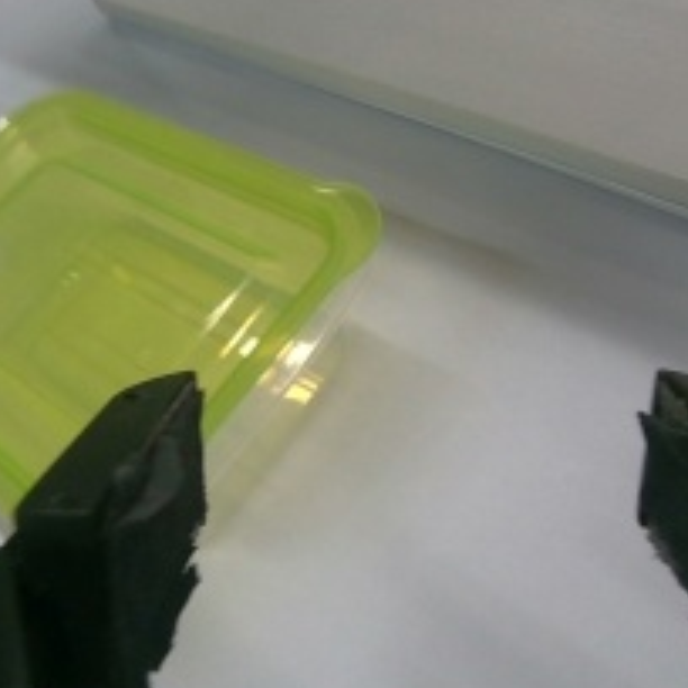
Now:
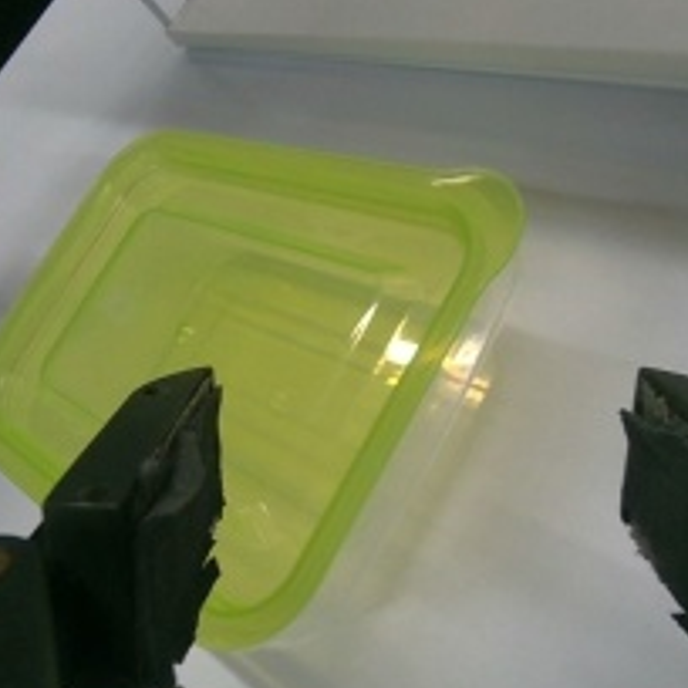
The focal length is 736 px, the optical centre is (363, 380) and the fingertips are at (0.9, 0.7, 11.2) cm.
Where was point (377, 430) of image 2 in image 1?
[222, 392]
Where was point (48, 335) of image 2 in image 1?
out of view
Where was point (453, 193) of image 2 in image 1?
[327, 201]
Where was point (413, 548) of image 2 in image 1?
[242, 499]
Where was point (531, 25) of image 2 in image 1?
[417, 77]
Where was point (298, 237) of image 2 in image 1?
[185, 212]
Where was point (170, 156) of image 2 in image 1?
[79, 115]
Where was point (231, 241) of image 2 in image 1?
[122, 204]
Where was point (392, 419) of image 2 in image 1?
[238, 385]
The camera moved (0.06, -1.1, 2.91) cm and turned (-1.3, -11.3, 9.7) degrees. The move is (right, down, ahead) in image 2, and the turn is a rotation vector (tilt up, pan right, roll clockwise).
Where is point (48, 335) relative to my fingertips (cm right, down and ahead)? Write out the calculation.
Match in image 1: out of view, so can't triangulate
Estimated depth ≈ 22.2 cm
Right of the camera = (x - centre x) * depth / focal length = (48 - 363) * 22.2 / 736 = -9.5 cm
Down from the camera = (y - centre y) * depth / focal length = (335 - 380) * 22.2 / 736 = -1.4 cm
Offset = (right, down, depth) - fingertips = (-9.5, -1.4, 22.2) - (0.9, 0.7, 11.2) = (-10.4, -2.1, 11.0) cm
Would closing now pinch that exact spot? no
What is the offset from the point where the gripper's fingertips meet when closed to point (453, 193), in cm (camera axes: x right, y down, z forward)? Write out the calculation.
Match in image 1: (327, 201)
Lens distortion: small, but the point shifts too little to triangulate reliably
Estimated depth ≈ 16.1 cm
Right of the camera = (x - centre x) * depth / focal length = (453 - 363) * 16.1 / 736 = 2.0 cm
Down from the camera = (y - centre y) * depth / focal length = (193 - 380) * 16.1 / 736 = -4.1 cm
Offset = (right, down, depth) - fingertips = (2.0, -4.1, 16.1) - (0.9, 0.7, 11.2) = (1.1, -4.8, 4.9) cm
Would closing now pinch that exact spot? no
